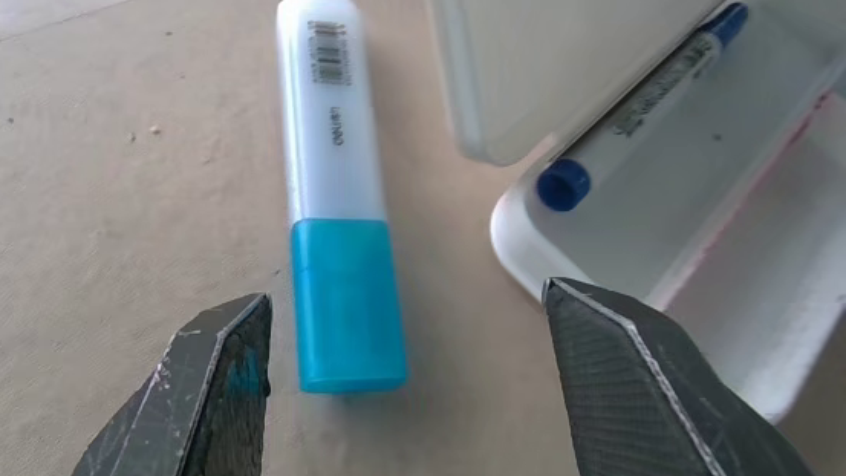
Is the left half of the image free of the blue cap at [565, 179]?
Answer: yes
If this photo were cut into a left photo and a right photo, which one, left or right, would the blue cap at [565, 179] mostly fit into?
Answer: right
